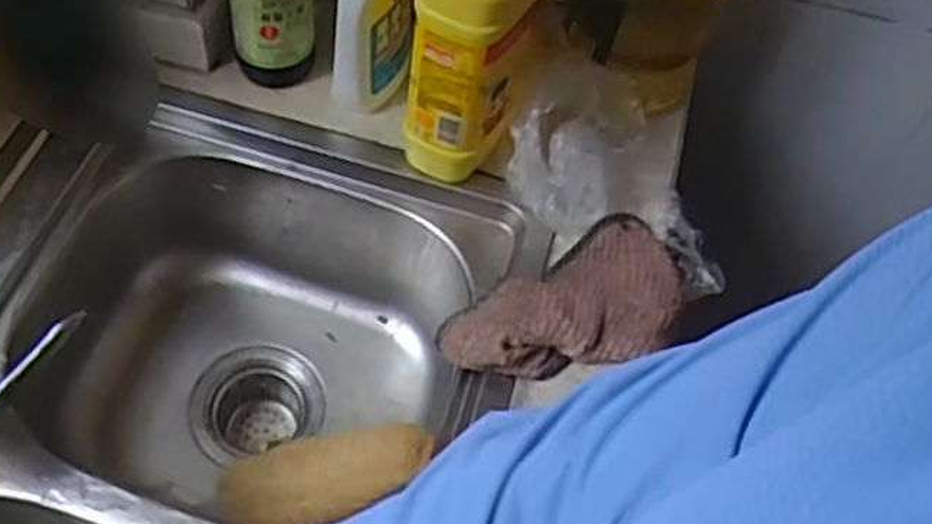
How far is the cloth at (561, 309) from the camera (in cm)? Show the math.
Edge pixels: (457, 367), (660, 238)
True span ≈ 16.2 cm
Span in the image = √((660 − 457)² + (367 − 238)²) = 241 px
Focal length ≈ 910 px
Depth = focal length × true span ÷ span in the image = 910 × 16.2 ÷ 241 = 61.2 cm
